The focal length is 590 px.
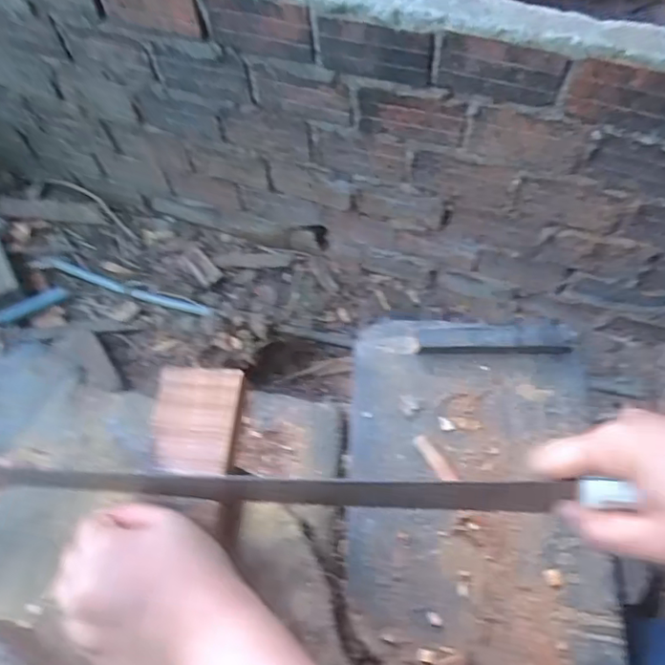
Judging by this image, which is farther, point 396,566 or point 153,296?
point 153,296

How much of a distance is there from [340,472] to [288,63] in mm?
663

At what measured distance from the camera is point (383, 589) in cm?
54.2

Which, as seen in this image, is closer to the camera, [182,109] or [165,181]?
[182,109]

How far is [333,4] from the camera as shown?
2.682 feet

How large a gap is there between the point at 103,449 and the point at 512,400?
1.433ft

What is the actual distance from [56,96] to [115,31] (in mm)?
281

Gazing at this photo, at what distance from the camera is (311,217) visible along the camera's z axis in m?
1.291

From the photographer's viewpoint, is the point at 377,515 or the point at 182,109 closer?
the point at 377,515

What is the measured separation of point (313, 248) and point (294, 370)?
0.310 metres

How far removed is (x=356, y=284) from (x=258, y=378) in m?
0.321

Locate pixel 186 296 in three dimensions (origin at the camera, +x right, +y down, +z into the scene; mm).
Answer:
(-346, -85, 1413)

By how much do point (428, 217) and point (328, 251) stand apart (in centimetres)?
32.2

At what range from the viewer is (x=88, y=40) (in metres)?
1.052

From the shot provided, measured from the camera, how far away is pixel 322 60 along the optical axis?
90.3 centimetres

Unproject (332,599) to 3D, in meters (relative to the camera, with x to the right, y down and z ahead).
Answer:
(0.000, 0.165, 0.366)

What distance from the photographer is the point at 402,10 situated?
80.6 centimetres

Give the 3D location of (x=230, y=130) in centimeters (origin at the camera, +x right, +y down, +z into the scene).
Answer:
(-19.3, -38.3, 112.7)

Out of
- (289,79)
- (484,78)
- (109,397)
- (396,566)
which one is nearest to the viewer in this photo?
(396,566)

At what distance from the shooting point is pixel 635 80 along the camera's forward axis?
76.6cm

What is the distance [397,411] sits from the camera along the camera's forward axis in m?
0.608

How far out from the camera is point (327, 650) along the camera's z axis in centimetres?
34.8

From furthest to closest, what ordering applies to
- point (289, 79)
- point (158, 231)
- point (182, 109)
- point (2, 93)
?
point (158, 231) → point (2, 93) → point (182, 109) → point (289, 79)
